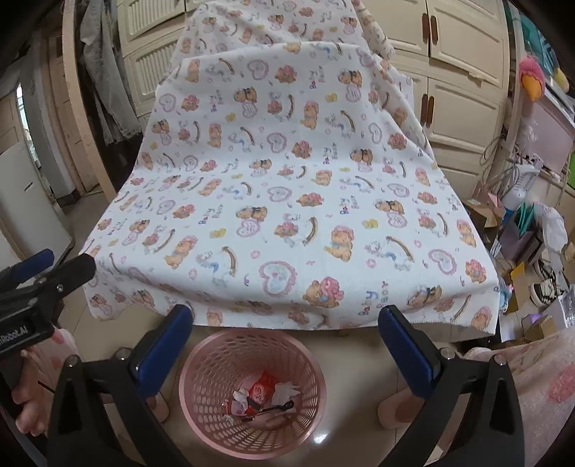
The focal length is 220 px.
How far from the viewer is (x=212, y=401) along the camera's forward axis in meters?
0.346

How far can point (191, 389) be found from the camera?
0.299 meters

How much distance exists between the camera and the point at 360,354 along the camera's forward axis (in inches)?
19.67

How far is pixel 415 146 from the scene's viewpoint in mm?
293

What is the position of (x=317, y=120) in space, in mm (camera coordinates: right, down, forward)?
(50, -193, 306)

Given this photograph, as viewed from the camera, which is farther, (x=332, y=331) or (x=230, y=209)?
(x=332, y=331)

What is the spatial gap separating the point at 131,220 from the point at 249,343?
0.308 meters

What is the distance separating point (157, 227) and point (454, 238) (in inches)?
14.41

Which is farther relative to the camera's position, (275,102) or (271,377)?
(271,377)

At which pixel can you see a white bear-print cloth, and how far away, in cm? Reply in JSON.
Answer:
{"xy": [288, 201], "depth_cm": 26.6}

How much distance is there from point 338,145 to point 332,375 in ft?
1.672

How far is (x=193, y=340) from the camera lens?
55.9 centimetres

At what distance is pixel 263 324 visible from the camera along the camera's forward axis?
243 millimetres

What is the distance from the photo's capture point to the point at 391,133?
0.986 feet

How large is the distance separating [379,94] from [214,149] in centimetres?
30.0

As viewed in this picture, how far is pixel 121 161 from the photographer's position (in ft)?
2.383

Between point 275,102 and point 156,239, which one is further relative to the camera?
point 275,102

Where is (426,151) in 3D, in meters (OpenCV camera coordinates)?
(0.242, -0.157, 0.298)
